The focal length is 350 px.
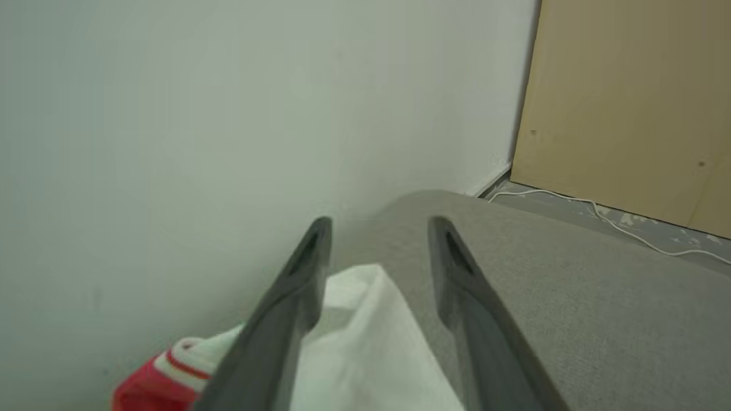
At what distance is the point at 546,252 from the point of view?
445mm

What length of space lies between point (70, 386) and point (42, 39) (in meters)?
0.335

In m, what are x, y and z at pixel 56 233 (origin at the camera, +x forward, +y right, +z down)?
(0.309, -0.280, 0.026)

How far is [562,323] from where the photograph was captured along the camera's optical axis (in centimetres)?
34.9

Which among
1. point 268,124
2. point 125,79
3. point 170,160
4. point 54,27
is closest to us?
point 54,27

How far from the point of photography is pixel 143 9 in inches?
12.38

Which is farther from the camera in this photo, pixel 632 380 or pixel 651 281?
pixel 651 281

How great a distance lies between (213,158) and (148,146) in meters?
0.072

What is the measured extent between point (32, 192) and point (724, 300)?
0.691 m

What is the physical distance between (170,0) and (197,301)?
0.346m

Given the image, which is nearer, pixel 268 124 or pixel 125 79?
pixel 125 79

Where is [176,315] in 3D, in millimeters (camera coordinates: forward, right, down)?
(429, -232, 135)

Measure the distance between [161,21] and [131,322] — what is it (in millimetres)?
322

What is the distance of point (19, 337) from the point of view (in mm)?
306

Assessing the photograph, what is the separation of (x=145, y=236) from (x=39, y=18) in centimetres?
21.6

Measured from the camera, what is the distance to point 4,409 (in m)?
0.307

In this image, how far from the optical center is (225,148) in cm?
41.9

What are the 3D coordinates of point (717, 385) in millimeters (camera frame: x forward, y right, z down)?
(277, 300, 155)

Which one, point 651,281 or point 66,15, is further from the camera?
point 651,281

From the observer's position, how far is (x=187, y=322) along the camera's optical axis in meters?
0.444

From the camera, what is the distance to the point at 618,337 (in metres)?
0.330

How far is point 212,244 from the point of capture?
0.441 meters

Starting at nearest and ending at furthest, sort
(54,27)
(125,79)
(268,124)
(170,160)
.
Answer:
(54,27)
(125,79)
(170,160)
(268,124)
